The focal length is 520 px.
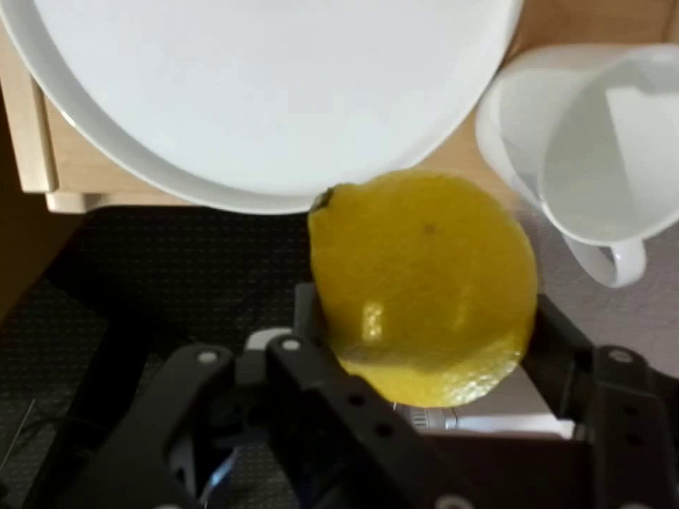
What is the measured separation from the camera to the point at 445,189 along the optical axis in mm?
148

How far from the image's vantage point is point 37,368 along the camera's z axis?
1186 millimetres

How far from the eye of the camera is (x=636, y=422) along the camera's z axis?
0.094 meters

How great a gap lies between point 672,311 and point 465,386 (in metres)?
0.361

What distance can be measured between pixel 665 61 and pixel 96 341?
1211 mm

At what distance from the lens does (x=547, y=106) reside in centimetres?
22.8

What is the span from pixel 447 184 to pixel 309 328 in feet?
0.189

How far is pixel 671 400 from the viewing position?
0.384 feet

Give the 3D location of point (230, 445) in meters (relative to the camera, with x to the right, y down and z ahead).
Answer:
(-0.024, 0.043, 0.116)

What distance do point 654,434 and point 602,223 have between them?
0.179 metres

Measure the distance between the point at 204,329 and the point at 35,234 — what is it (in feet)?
2.373

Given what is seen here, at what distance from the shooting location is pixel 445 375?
143 millimetres

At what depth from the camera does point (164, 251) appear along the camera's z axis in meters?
1.122

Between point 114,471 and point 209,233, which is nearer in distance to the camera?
point 114,471

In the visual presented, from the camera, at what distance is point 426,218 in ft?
0.470

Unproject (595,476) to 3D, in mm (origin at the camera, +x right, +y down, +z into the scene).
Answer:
(39, 34, 79)

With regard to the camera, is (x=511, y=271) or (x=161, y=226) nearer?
(x=511, y=271)

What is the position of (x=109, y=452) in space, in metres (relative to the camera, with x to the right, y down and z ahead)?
(-0.038, 0.033, 0.085)

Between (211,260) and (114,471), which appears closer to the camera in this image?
(114,471)

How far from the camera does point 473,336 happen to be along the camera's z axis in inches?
5.50

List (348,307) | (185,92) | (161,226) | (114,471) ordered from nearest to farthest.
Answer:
(114,471), (348,307), (185,92), (161,226)

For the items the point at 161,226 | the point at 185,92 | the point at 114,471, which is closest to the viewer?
the point at 114,471

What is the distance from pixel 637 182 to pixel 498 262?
147mm
